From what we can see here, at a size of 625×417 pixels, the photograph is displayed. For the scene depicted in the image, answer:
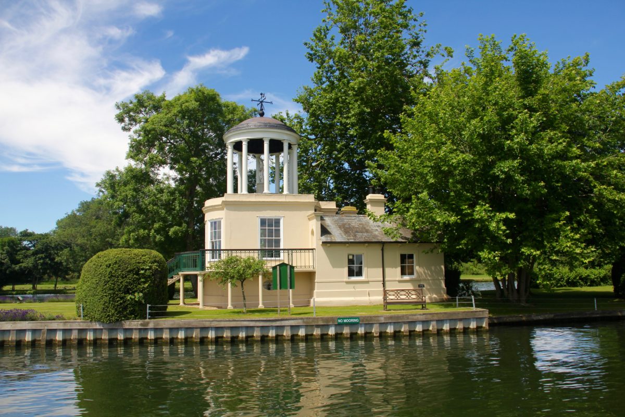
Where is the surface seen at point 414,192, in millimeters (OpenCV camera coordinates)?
(5776, -897, 28250)

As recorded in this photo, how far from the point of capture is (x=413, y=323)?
22266mm

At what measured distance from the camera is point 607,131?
27.4 metres

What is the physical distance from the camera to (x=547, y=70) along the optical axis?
1062 inches

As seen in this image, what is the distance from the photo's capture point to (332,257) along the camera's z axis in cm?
2745

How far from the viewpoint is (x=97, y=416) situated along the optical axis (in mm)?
11438

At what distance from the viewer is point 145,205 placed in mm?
39969

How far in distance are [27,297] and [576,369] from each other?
38890 millimetres

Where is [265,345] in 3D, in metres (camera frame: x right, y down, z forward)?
(-1.90, 5.59, 20.39)

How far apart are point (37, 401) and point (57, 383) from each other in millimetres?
1897

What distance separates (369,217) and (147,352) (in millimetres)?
14372

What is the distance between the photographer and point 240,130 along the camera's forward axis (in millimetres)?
29234

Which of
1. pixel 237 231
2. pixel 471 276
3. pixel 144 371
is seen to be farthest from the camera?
pixel 471 276

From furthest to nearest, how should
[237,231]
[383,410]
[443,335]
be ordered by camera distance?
[237,231]
[443,335]
[383,410]

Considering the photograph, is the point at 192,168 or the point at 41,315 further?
the point at 192,168

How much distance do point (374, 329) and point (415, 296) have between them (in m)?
5.73

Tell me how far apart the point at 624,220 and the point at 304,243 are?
17170mm

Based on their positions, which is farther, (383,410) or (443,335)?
(443,335)

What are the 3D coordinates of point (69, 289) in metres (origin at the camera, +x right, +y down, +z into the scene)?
(-30.41, 10.14, 62.66)

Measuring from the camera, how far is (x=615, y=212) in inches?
978

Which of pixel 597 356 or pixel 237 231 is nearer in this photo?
pixel 597 356

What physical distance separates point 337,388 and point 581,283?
138 feet

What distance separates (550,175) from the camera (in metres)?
24.5
